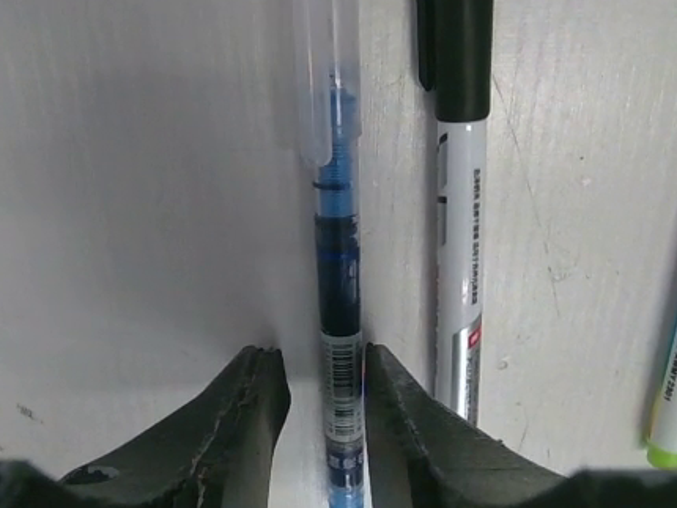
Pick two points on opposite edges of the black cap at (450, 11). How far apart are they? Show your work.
Real size: about 1.4 cm
Endpoints: (418, 11), (492, 11)
Apparent size = 492 - 418 = 74 px
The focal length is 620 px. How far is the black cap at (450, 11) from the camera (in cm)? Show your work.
Depth = focal length * real size / apparent size = 620 * 1.4 / 74 = 11.7 cm
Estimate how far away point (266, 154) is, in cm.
13.0
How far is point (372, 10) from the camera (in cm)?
12.1
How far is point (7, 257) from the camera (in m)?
0.136
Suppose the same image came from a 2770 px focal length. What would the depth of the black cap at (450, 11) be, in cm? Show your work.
Depth = focal length * real size / apparent size = 2770 * 1.4 / 74 = 52.4 cm
